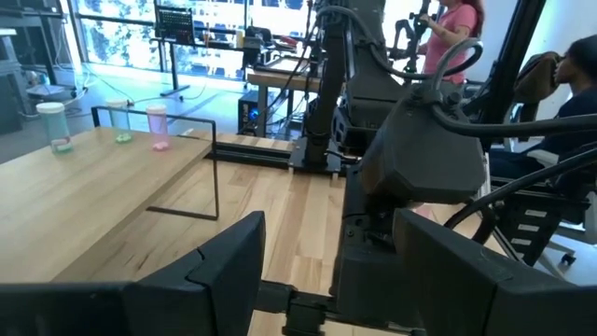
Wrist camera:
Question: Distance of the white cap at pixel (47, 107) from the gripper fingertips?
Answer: 42.6 centimetres

